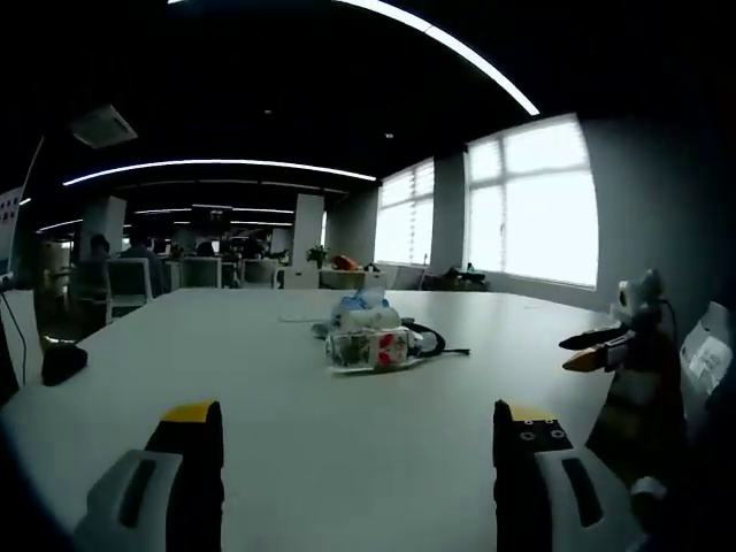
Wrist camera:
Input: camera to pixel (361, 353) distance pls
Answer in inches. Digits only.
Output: 13.6
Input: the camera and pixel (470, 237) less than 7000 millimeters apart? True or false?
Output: True
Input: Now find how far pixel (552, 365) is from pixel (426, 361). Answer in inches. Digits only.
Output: 10.1
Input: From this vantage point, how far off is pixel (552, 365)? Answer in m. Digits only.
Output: 0.341
